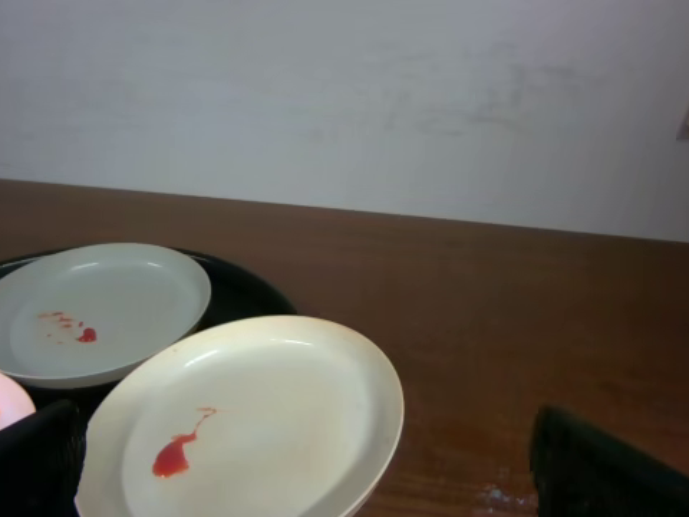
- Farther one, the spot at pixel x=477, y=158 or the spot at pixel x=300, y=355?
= spot at pixel x=477, y=158
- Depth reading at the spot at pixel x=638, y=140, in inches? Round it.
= 22
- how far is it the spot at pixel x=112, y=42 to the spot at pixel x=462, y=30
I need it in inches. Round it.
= 16
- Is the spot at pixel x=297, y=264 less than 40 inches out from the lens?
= yes
